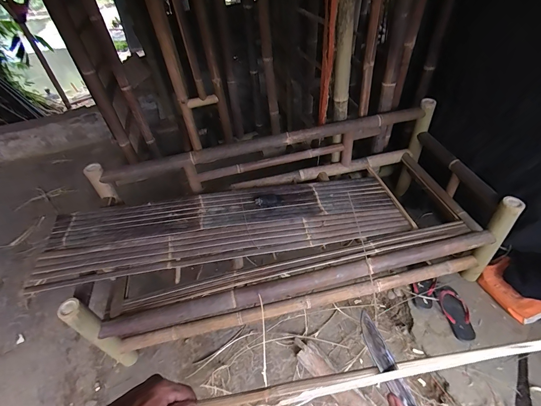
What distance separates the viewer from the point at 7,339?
1394mm

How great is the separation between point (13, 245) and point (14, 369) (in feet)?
2.679

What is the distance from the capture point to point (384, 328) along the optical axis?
52.17 inches

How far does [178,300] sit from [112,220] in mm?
490

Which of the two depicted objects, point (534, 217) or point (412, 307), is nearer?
point (534, 217)

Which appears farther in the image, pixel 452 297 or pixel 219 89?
pixel 219 89

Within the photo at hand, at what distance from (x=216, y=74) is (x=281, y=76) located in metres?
0.401

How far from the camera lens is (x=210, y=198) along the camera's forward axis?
1422 millimetres

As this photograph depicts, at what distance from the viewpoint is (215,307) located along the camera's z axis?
1150mm

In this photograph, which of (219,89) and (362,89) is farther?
(219,89)

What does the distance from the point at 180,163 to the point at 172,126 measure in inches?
51.09

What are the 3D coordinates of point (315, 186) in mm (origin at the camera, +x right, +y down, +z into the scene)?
(221, -79, 1477)

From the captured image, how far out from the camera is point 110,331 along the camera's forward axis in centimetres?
109.7

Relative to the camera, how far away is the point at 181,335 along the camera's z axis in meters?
1.214

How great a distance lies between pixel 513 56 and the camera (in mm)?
1170

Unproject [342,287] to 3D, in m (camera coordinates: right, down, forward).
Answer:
(0.306, 0.357, 1.273)

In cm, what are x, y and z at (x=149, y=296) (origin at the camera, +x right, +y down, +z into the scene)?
(-48.5, 37.2, 120.1)

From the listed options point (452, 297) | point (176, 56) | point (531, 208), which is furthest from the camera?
point (176, 56)

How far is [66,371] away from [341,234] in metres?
1.312

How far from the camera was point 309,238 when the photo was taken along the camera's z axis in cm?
126.5

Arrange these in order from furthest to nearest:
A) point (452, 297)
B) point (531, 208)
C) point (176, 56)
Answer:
1. point (176, 56)
2. point (452, 297)
3. point (531, 208)

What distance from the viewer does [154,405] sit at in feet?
1.293

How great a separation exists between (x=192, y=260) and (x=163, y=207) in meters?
0.351
